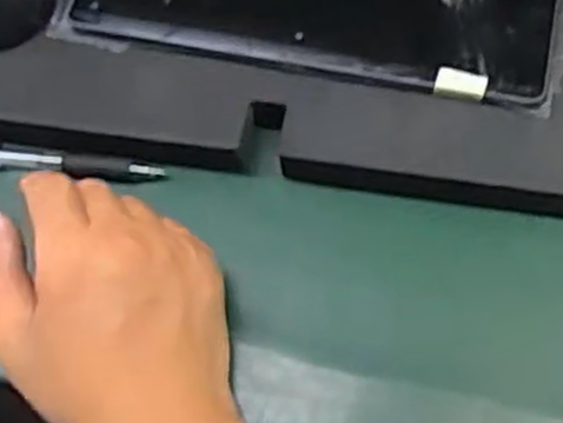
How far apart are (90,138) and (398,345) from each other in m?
0.186

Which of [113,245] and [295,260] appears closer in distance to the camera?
[113,245]

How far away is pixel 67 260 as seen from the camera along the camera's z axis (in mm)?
355

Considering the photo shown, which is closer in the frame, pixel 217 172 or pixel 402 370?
pixel 402 370

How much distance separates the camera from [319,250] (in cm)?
42.6

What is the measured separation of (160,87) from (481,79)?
0.532 feet

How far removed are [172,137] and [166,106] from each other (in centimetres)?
1.7

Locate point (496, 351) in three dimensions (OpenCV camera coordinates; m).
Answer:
(0.101, 0.065, 0.396)

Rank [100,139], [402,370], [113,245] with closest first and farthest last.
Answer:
1. [113,245]
2. [402,370]
3. [100,139]

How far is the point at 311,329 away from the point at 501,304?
92 mm

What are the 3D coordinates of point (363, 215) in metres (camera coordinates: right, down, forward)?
(0.042, 0.002, 0.428)

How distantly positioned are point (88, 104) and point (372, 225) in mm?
157

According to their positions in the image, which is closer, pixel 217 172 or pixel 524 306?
pixel 524 306

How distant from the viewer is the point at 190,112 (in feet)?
1.409

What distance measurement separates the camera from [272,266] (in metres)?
0.426

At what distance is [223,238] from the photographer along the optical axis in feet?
1.419

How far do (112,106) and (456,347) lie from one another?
209mm

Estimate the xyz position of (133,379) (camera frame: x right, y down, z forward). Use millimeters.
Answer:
(-59, 68, 352)

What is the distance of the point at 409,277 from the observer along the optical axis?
414mm

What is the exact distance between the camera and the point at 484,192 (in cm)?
41.2

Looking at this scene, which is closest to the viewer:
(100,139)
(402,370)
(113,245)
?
(113,245)

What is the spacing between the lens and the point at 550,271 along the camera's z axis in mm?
408

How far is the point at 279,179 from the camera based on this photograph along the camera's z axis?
438 mm
